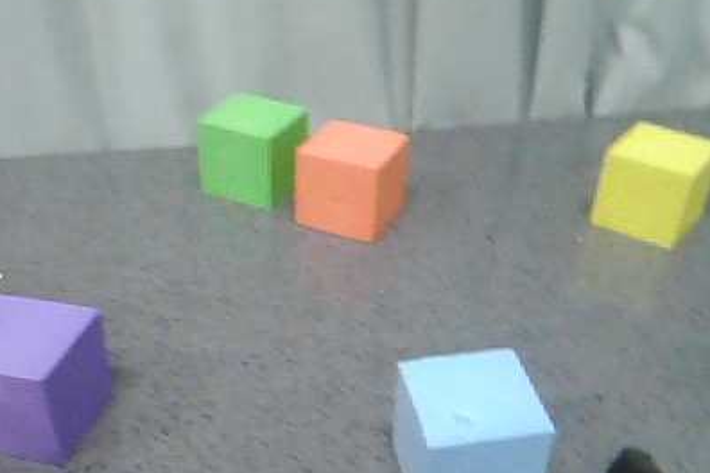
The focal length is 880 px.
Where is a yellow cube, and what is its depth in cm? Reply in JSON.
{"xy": [657, 180], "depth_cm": 60.1}
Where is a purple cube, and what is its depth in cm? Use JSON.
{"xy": [24, 373], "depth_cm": 42.4}
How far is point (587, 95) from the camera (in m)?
0.802
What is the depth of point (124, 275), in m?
0.596
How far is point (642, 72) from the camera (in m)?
0.786
